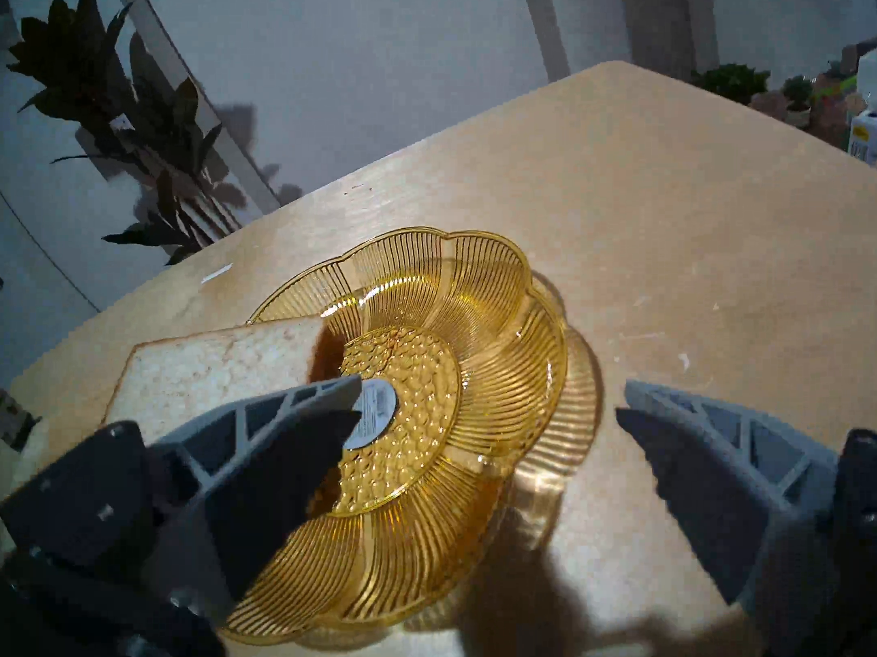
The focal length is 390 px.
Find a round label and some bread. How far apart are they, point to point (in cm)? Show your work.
Round label: at (375, 406), depth ≈ 19.8 cm
Bread: at (173, 381), depth ≈ 19.8 cm
Gap in the image plane ≈ 12.0 cm
Depth gap = 19.8 - 19.8 = 0.0 cm
Total distance = √(gap in the image plane² + depth gap²) = √(12.0² + 0.0²) = 12.0 cm
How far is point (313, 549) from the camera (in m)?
0.150
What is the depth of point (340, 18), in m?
1.400
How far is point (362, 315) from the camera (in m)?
0.250
